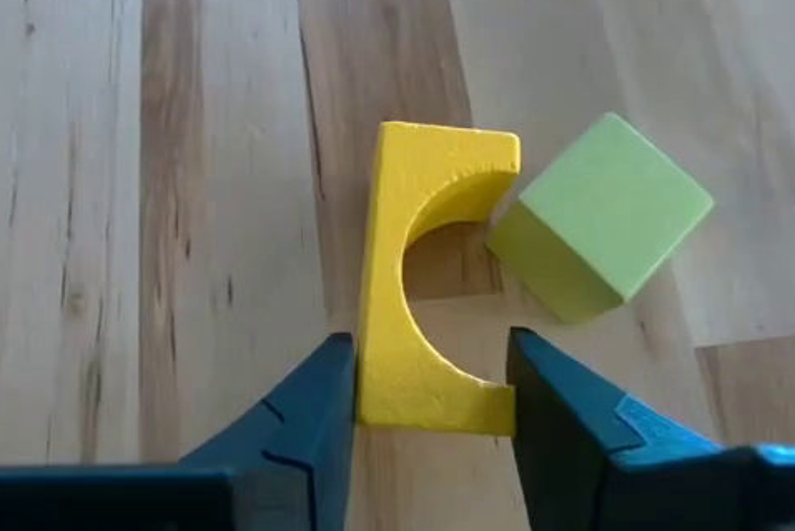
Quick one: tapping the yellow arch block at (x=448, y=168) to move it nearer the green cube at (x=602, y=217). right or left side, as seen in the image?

left

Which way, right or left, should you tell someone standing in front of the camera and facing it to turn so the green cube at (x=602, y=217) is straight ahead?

left

